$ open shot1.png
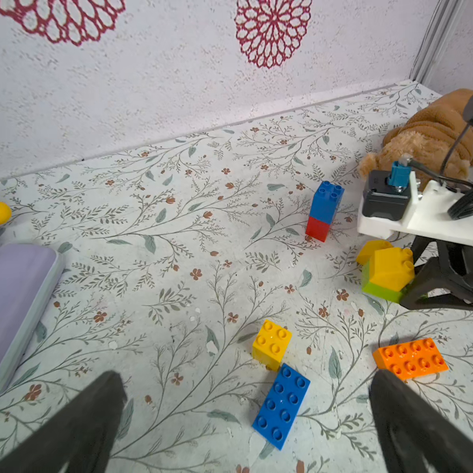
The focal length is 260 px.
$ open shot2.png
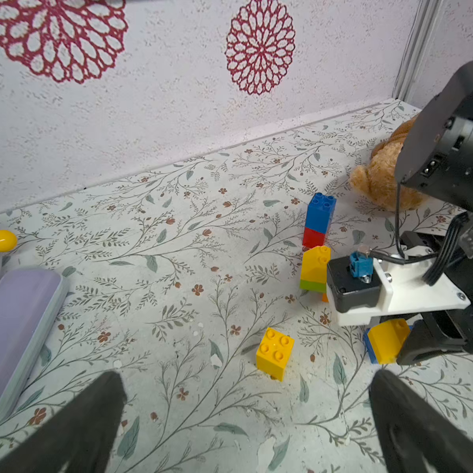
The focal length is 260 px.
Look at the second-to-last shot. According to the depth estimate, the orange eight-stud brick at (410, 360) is 0.284 metres from the camera.
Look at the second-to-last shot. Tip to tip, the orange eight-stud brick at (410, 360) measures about 0.069 metres.
